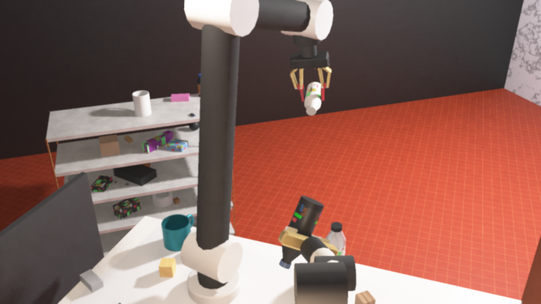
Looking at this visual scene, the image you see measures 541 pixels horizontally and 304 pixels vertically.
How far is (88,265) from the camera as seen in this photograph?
5.802ft

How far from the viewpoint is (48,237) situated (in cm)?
155.6

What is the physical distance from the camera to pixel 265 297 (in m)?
1.330

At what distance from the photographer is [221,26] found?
1057 mm

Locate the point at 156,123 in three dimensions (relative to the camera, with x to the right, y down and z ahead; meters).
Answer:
(-0.530, -0.133, 2.364)

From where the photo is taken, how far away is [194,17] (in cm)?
108.0

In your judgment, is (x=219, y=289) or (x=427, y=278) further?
(x=427, y=278)

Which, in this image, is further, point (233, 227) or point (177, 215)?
point (233, 227)

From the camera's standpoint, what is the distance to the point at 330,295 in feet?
2.576

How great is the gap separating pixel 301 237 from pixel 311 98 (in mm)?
517

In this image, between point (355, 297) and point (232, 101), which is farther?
point (355, 297)

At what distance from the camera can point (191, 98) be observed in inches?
103.68

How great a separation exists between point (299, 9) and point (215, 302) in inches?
30.71

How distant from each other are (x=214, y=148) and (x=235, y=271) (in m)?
0.352

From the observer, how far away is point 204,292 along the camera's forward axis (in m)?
1.300

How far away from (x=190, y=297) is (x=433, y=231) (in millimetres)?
1858

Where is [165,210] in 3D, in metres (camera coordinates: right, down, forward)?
(-0.549, 0.305, 2.675)
